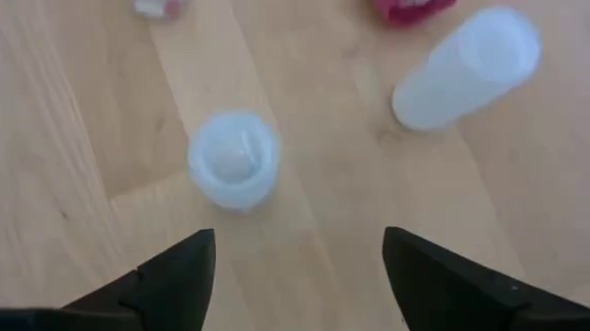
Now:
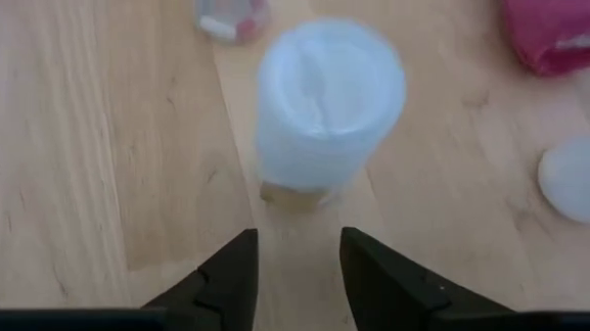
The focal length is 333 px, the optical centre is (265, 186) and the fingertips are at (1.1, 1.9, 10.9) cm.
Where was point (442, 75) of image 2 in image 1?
[325, 34]
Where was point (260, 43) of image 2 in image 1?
[189, 15]
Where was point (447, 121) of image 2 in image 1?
[330, 71]
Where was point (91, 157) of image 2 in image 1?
[67, 122]
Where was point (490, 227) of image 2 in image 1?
[359, 144]
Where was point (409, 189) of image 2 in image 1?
[304, 123]
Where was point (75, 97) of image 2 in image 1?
[45, 78]
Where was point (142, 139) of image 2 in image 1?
[103, 104]
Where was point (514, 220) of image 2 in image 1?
[376, 137]
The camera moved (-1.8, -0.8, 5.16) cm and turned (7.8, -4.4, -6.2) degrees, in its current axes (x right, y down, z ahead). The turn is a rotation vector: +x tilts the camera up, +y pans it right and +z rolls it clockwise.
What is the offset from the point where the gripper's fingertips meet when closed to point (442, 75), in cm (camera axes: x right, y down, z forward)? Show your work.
Match in image 1: (325, 34)
Lens distortion: small
Without the rotation = (325, 34) rotated by (-7.8, 4.4, 6.2) degrees = (361, 92)
Parallax in x = 361 - 442 = -81 px
Pixels from centre = 361 - 265 = 96 px
Depth = (focal length × move right - pixels from centre × move ahead) / parallax = (333 × (-1.8) - 96 × 5.16) / (-81) = (-599.4 - 495.36) / (-81) = -1094.76 / (-81) = 13.5 cm
Right of the camera = (x - centre x) × depth / focal length = (442 - 265) × 13.5 / 333 = 7.2 cm
Down from the camera = (y - centre y) × depth / focal length = (75 - 186) × 13.5 / 333 = -4.5 cm
Offset = (right, down, depth) - fingertips = (7.2, -4.5, 13.5) - (1.1, 1.9, 10.9) = (6.1, -6.4, 2.6) cm
Would closing now pinch that exact spot? no
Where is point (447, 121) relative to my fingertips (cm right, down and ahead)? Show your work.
Match in image 1: (330, 71)
Lens distortion: small
Without the rotation = (330, 71) rotated by (-7.8, 4.4, 6.2) degrees = (364, 127)
Parallax in x = 364 - 447 = -83 px
Pixels from centre = 364 - 265 = 99 px
Depth = (focal length × move right - pixels from centre × move ahead) / parallax = (333 × (-1.8) - 99 × 5.16) / (-83) = (-599.4 - 510.84) / (-83) = -1110.24 / (-83) = 13.4 cm
Right of the camera = (x - centre x) × depth / focal length = (447 - 265) × 13.4 / 333 = 7.3 cm
Down from the camera = (y - centre y) × depth / focal length = (121 - 186) × 13.4 / 333 = -2.6 cm
Offset = (right, down, depth) - fingertips = (7.3, -2.6, 13.4) - (1.1, 1.9, 10.9) = (6.2, -4.5, 2.5) cm
Would closing now pinch that exact spot? no
